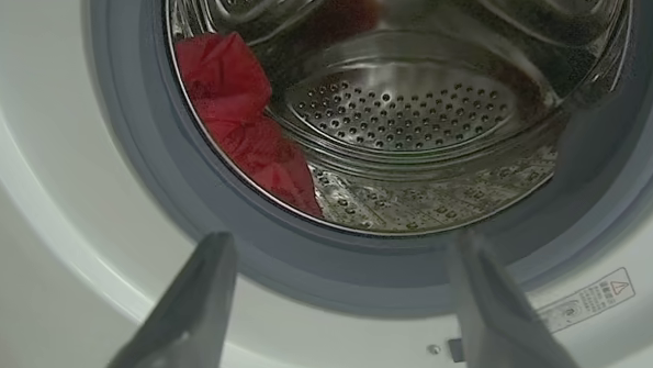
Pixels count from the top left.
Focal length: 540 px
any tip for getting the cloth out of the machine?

Pinch a loose fold of the cloth and pull it out slowly so it doesn't snag on the rim.

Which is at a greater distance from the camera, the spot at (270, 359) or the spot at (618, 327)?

The spot at (270, 359) is the farther one.

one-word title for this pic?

Laundry

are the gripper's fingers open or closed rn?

The gripper's fingers are open, with a gap between them.

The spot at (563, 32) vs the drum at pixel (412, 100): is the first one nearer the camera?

Yes.

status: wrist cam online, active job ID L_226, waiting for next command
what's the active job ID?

The active job ID is L_226.

